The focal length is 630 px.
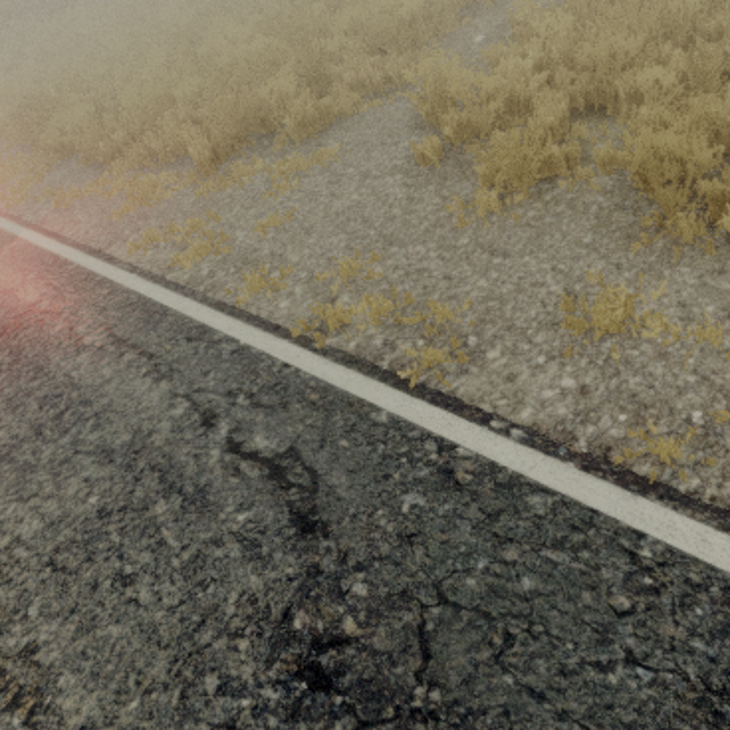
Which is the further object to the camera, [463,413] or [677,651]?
[463,413]

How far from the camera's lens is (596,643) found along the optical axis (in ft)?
8.44

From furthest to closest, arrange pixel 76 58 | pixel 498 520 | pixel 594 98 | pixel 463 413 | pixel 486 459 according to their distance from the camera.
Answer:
pixel 76 58
pixel 594 98
pixel 463 413
pixel 486 459
pixel 498 520

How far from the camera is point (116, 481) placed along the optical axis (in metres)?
4.27

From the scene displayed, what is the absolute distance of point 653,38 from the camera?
6119 mm

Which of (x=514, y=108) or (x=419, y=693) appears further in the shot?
(x=514, y=108)

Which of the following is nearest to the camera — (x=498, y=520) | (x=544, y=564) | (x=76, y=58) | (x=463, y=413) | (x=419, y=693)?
(x=419, y=693)

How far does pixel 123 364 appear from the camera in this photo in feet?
17.4

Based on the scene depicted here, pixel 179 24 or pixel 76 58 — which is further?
pixel 76 58

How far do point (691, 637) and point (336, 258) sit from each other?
4093mm

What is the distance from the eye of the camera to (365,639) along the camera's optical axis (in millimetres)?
2908

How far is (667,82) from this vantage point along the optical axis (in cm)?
516

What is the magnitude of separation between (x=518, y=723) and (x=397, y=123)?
647cm

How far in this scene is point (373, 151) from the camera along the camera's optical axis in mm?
6981

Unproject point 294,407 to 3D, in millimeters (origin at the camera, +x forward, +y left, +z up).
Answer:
(4229, 462, -275)

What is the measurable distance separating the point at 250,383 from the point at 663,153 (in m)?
3.19

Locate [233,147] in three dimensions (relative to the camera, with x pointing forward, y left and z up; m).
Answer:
(8.36, 1.74, 2.89)

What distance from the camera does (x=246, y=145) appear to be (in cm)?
851

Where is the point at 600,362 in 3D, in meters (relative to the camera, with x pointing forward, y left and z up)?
(3.81, -1.43, 0.02)

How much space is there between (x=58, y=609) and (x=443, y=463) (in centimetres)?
230

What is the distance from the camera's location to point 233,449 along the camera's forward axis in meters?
4.12

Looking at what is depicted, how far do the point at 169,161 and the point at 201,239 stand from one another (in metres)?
2.88

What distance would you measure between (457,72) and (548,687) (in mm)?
5994
